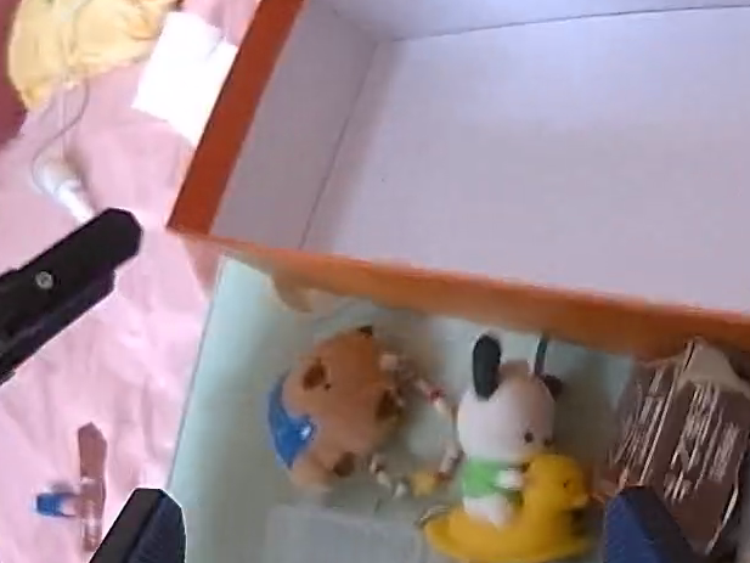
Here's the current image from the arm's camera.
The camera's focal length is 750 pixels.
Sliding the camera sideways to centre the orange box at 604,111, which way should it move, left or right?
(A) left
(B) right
(B) right
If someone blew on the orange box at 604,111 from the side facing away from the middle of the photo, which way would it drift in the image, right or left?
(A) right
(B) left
(B) left
